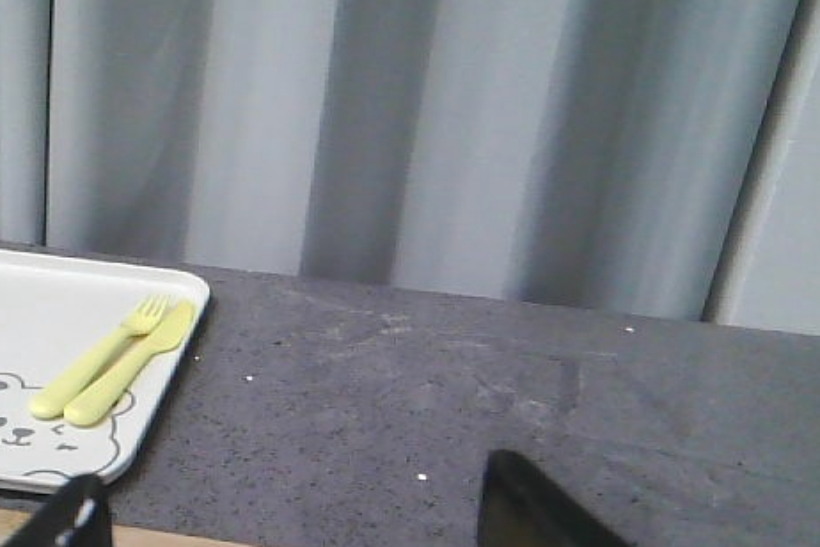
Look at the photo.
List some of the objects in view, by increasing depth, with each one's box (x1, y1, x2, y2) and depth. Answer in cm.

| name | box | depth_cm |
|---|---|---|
| yellow knife | [64, 300, 195, 428] | 51.8 |
| yellow fork | [28, 295, 169, 419] | 51.9 |

